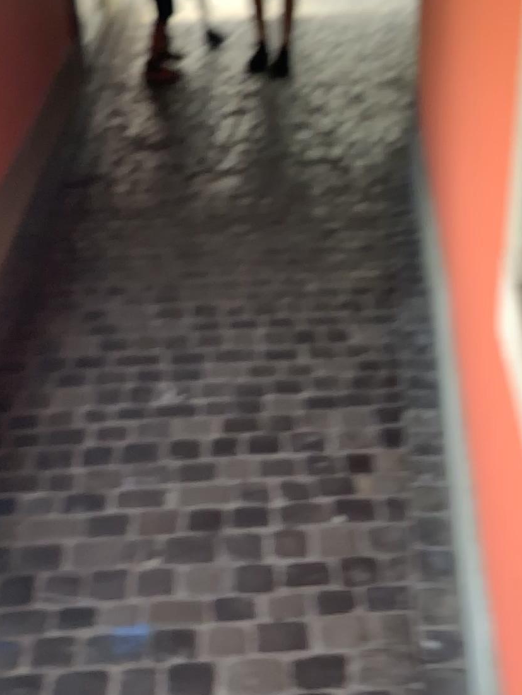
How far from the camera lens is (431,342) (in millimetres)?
2999

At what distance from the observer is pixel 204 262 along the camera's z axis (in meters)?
3.54

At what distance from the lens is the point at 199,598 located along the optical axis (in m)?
2.13

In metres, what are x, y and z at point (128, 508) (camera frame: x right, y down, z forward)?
(-0.30, 0.36, 2.39)

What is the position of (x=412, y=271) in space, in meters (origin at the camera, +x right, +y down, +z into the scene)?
(0.51, -0.26, 3.44)

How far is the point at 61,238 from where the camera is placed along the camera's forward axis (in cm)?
375

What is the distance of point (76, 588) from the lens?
217cm

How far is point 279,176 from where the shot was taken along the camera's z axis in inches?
169

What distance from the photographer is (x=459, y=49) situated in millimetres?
2604

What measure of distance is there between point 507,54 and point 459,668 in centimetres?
110

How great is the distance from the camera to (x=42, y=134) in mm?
4636

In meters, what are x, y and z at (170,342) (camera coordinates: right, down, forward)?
(-0.27, -0.02, 3.06)

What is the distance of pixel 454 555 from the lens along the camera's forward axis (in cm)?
218

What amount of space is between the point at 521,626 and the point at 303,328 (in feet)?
5.80
